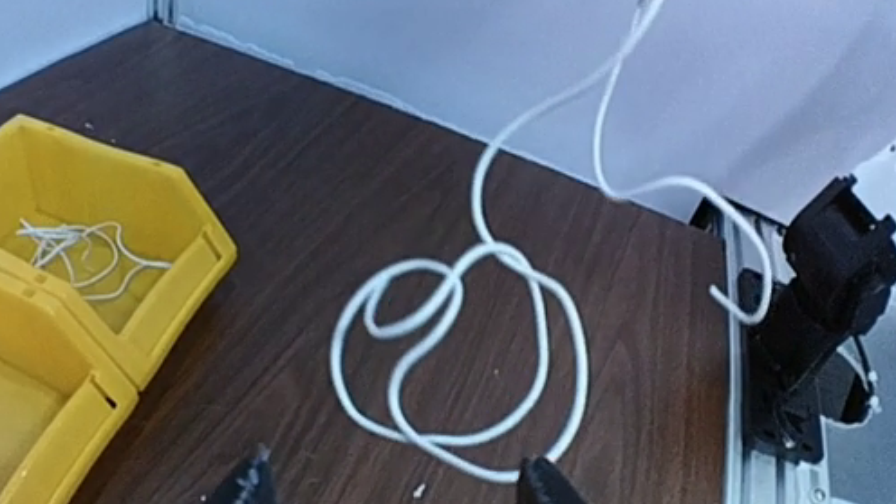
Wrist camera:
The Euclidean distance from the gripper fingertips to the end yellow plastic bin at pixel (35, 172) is 38.6 cm.
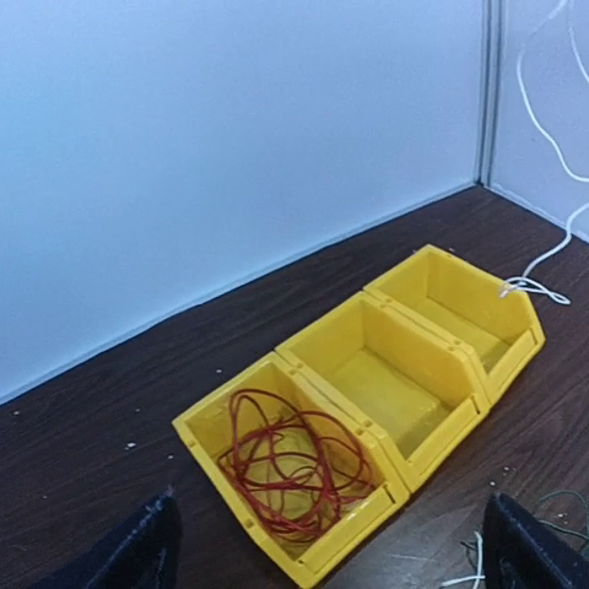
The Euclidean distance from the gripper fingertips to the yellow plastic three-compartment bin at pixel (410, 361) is 34.5 cm.
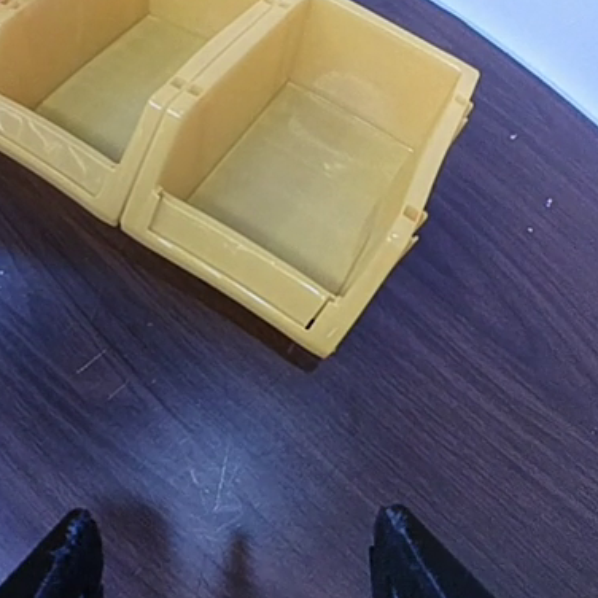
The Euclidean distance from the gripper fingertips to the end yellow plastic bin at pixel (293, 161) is 26.0 cm.
